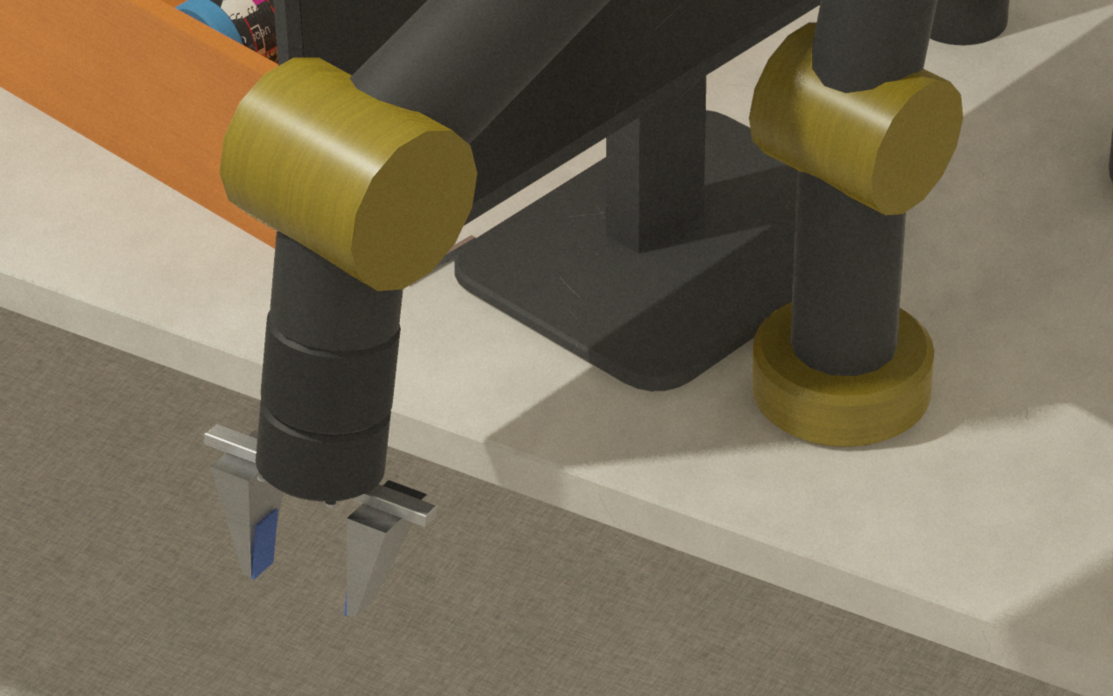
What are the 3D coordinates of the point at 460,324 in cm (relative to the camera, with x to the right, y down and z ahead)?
(-5.3, -1.3, 184.7)

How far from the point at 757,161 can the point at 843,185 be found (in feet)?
0.942

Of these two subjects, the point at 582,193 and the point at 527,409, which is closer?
the point at 527,409

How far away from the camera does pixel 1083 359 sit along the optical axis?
1.817 metres

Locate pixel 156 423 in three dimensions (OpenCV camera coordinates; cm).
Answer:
(-33.3, 6.3, 278.1)

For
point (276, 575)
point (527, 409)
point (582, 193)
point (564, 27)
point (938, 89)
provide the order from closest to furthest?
point (564, 27) → point (938, 89) → point (527, 409) → point (582, 193) → point (276, 575)

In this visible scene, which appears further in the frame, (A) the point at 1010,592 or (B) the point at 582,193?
(B) the point at 582,193

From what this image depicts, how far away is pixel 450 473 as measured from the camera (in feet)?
8.946

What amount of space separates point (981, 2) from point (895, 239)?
1.226 feet

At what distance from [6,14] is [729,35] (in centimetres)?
45.0

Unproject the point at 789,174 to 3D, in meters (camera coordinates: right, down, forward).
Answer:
(0.135, -0.100, 1.937)

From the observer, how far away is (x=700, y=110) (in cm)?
186.2

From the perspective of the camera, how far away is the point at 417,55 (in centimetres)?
139.3

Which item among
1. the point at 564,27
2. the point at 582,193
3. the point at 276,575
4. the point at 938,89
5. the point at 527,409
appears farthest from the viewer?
the point at 276,575

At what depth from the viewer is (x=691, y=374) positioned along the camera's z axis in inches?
70.88

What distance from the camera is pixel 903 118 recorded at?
5.379ft

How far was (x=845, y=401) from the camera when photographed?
1.740m

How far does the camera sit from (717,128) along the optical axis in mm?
1974

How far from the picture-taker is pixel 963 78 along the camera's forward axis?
2.029 metres

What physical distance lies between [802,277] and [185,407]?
115.5cm

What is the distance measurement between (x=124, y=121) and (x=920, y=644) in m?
0.887

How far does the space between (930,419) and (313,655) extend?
89.6cm
